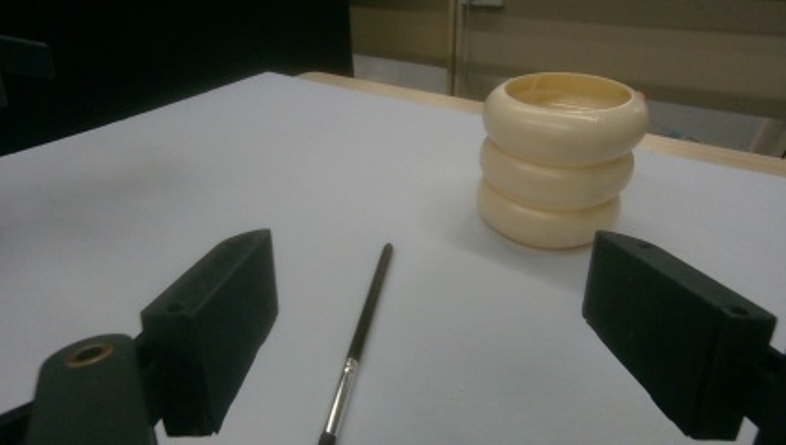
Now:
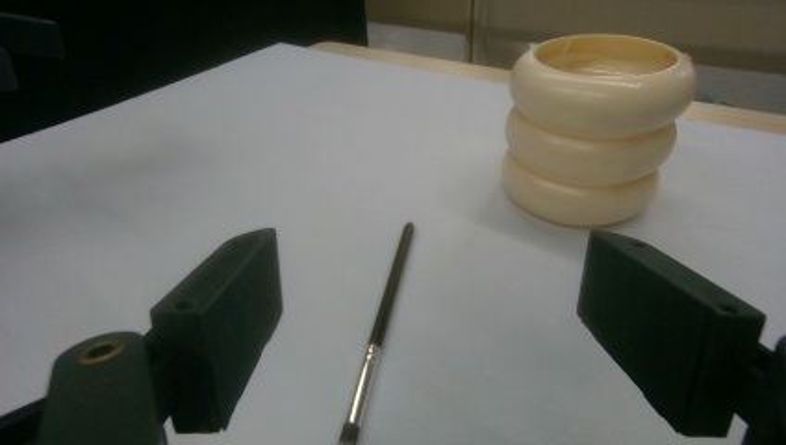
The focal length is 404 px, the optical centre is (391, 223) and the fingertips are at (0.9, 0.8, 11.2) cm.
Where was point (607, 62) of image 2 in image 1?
[570, 97]
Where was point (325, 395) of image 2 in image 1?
[303, 407]
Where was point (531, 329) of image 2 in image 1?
[506, 345]
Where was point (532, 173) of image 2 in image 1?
[505, 198]
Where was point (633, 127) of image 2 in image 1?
[594, 156]
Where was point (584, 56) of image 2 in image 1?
[551, 92]
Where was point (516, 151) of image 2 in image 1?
[489, 177]
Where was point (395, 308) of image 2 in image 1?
[373, 324]
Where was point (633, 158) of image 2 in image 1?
[595, 184]
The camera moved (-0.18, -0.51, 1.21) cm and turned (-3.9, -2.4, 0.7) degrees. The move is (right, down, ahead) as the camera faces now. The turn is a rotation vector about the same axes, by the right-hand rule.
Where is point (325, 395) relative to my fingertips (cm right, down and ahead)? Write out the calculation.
Same point in image 1: (303, 407)
Lens distortion: small
Corrected for the turn = (303, 407) rotated by (3.9, 2.4, -0.7) degrees = (325, 374)
Disparity in y = 374 - 395 = -21 px
Pixels from centre = 374 - 223 = 151 px
Depth = (focal length · move down - pixels from centre · move ahead) / disparity = (404 · (-0.51) - 151 · 1.21) / (-21) = (-206.04 - 182.71) / (-21) = -388.75 / (-21) = 18.5 cm
Right of the camera = (x - centre x) · depth / focal length = (325 - 391) · 18.5 / 404 = -3.0 cm
Down from the camera = (y - centre y) · depth / focal length = (395 - 223) · 18.5 / 404 = 7.9 cm
Offset = (right, down, depth) - fingertips = (-3.0, 7.9, 18.5) - (0.9, 0.8, 11.2) = (-3.9, 7.1, 7.3) cm
Between the fingers? no
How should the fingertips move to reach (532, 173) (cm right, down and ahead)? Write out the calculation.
Same point in image 1: (505, 198)
Lens distortion: small
Corrected for the turn = (505, 198) rotated by (3.9, 2.4, -0.7) degrees = (524, 168)
Disparity in x = 524 - 532 = -8 px, too small to triangulate
Depth ≈ 26.0 cm
Right of the camera ≈ 9.2 cm
Down from the camera ≈ -3.3 cm
Offset = (right, down, depth) - fingertips = (9.2, -3.3, 26.0) - (0.9, 0.8, 11.2) = (8.3, -4.1, 14.8) cm
Between the fingers? no
